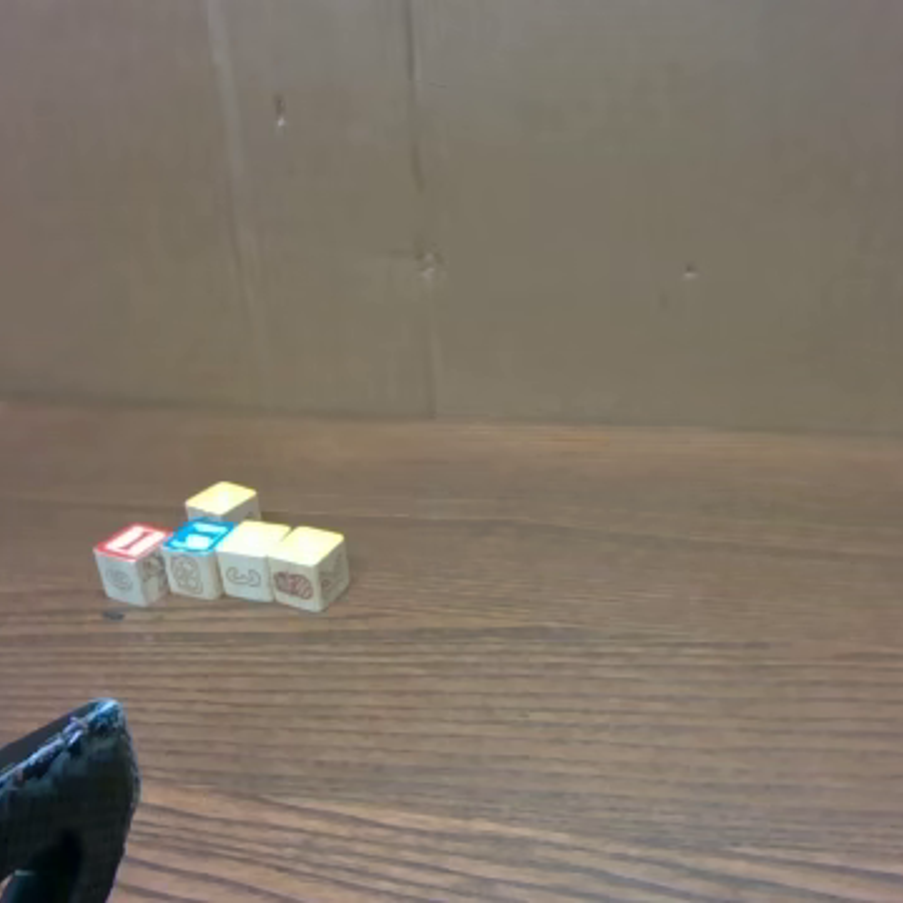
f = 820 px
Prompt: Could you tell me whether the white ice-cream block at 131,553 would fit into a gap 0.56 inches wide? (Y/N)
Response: N

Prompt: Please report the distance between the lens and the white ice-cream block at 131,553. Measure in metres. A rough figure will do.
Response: 0.43

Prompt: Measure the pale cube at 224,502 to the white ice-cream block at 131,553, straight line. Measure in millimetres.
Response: 62

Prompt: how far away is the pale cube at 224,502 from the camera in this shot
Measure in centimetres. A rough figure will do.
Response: 47

